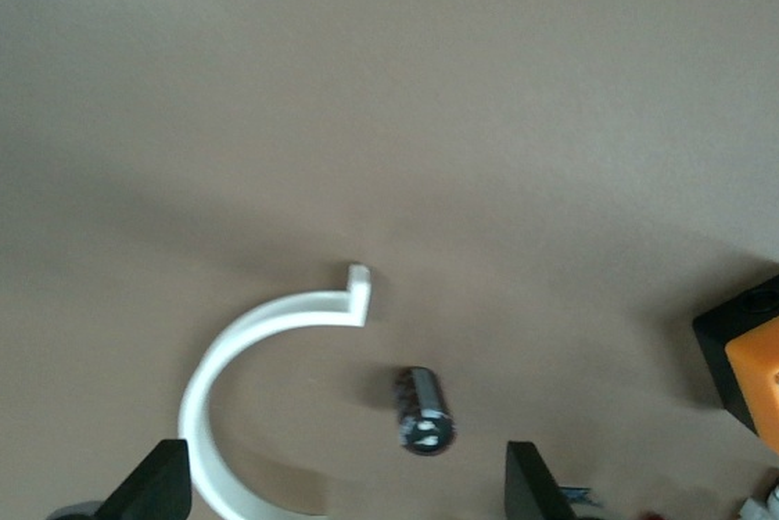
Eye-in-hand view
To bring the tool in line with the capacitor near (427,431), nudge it right.
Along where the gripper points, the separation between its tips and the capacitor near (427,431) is 0.110 meters.
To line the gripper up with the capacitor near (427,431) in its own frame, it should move 0.034 meters right and 0.032 meters down.
